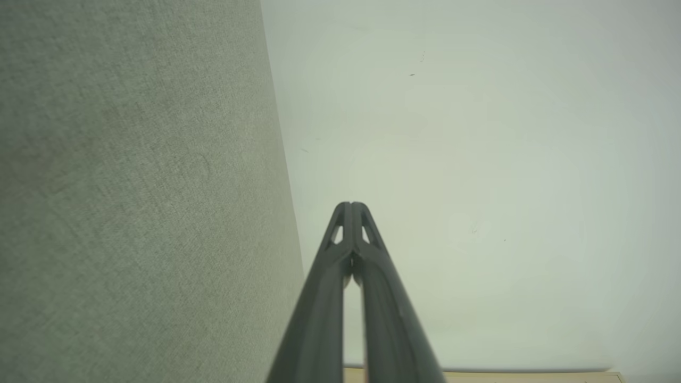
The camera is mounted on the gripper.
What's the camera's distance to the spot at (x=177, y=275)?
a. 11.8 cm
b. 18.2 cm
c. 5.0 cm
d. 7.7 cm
b. 18.2 cm
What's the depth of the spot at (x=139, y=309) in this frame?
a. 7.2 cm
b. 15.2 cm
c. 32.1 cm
b. 15.2 cm
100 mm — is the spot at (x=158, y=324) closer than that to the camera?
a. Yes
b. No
b. No
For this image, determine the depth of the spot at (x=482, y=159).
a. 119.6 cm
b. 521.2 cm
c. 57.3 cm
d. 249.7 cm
c. 57.3 cm
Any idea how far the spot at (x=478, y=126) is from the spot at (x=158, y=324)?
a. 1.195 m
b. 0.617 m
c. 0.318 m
b. 0.617 m
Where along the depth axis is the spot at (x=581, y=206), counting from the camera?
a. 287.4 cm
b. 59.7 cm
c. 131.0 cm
b. 59.7 cm
